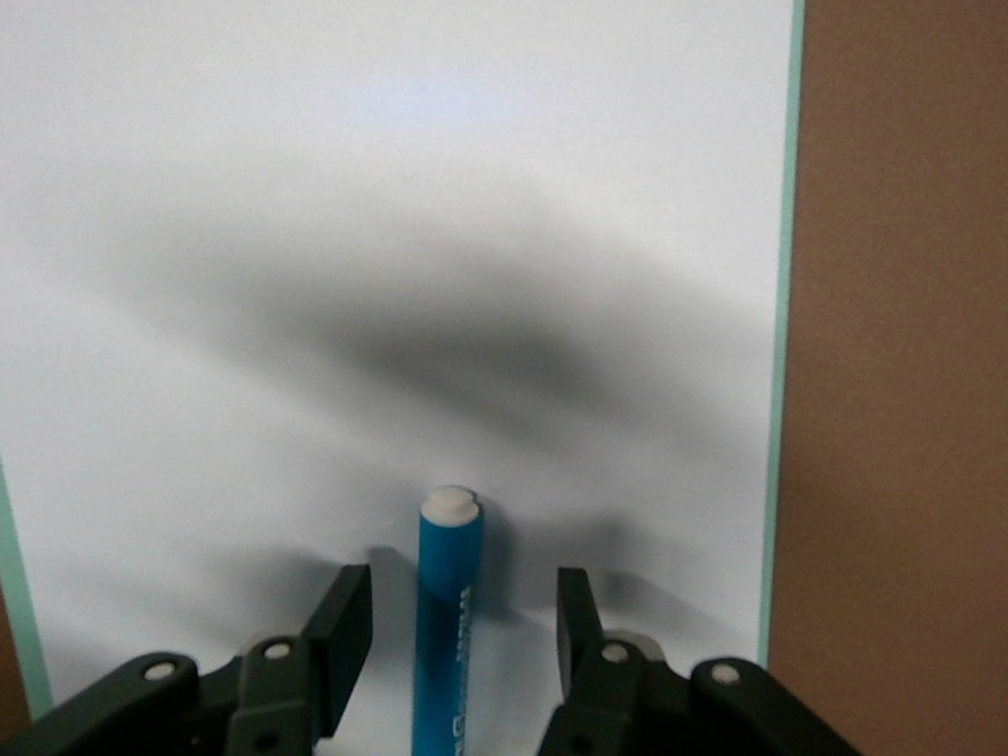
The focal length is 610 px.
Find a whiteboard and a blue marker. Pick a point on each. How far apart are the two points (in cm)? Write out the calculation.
Whiteboard: at (344, 259), depth: about 15.6 cm
Blue marker: at (449, 512), depth: about 15.4 cm
Gap across the image: about 7.0 cm
Depth gap = 15.6 - 15.4 = 0.2 cm
Distance = sqrt(gap across the image^2 + depth gap^2) = sqrt(7.0^2 + 0.2^2) = 7.0 cm
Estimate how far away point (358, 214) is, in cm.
15.3
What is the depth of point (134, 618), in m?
0.177
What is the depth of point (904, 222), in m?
0.154
